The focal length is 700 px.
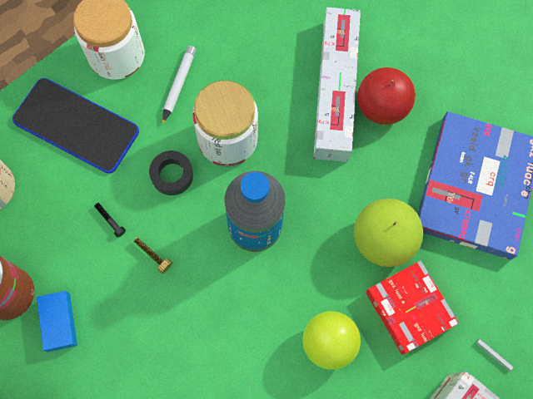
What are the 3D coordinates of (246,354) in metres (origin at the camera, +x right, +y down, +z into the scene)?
(-0.023, 0.186, 0.841)

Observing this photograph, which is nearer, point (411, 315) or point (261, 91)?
point (411, 315)

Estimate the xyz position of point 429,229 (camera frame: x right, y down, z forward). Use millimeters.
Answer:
(201, 36, 865)

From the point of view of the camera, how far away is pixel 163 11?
3.202ft

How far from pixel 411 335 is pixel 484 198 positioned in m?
0.198

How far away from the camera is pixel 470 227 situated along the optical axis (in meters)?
0.866

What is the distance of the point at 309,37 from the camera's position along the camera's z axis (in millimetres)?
967

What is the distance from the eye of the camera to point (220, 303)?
2.815ft

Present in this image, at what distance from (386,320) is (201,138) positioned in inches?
12.23

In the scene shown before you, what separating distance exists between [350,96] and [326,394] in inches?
14.65

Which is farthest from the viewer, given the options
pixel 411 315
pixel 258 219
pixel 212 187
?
pixel 212 187

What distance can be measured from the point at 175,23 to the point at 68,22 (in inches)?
38.13

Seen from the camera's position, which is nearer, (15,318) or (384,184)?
(15,318)

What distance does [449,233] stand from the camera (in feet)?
2.832

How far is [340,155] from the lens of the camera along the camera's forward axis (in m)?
0.892

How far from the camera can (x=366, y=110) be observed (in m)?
0.892

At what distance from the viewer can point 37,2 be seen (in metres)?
1.844
